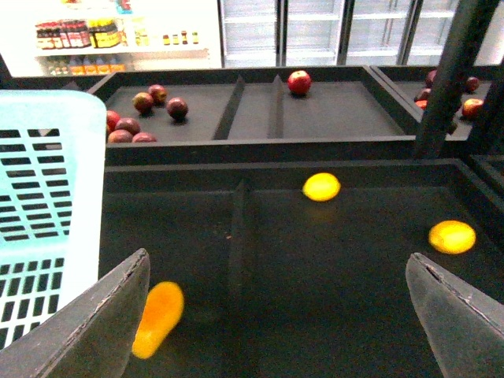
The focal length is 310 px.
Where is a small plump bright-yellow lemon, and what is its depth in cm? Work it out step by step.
Location: (322, 187)
Endpoints: (302, 187), (340, 187)
Size in the image = 340 - 302 = 38 px
True size ≈ 9.2 cm
Depth = focal length · true size / size in the image = 310 · 9.2 / 38 = 75.1 cm
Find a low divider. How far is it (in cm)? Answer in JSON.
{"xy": [238, 228], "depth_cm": 68.6}
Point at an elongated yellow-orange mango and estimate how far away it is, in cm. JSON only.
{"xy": [158, 319], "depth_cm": 44.3}
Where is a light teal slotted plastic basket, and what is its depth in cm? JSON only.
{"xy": [47, 198], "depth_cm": 34.5}
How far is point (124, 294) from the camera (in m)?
0.081
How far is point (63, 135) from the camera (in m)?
0.295
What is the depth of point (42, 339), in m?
0.063
